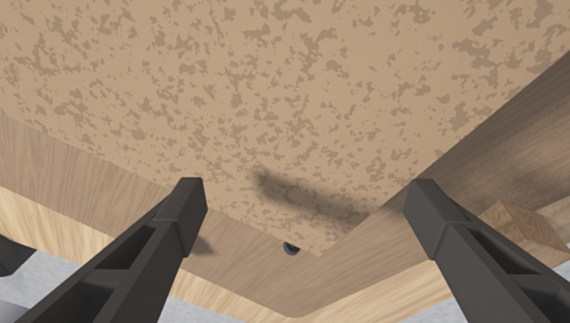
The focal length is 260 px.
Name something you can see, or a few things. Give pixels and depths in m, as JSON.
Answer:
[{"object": "cube", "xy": [527, 232], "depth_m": 0.149}]

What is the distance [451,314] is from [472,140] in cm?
226.9

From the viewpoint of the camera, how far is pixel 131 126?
101mm

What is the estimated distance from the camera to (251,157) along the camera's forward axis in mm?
101

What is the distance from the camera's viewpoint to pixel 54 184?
230mm

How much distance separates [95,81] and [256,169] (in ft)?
0.208

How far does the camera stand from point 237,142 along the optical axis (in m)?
0.098

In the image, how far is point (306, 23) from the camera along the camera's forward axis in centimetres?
7.0

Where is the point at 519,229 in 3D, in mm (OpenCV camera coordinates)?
(132, 38, 149)

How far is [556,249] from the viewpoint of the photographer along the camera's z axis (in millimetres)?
145

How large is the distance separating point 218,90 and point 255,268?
0.222 m

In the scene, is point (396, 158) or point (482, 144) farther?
point (482, 144)

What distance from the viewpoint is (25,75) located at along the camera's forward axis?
3.70 inches

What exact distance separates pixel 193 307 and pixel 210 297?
8.434 ft

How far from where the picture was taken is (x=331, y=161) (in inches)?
3.80

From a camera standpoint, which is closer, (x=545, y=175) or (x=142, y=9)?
(x=142, y=9)

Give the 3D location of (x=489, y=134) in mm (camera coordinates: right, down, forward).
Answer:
(111, -15, 143)

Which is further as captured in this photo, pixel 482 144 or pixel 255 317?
pixel 255 317
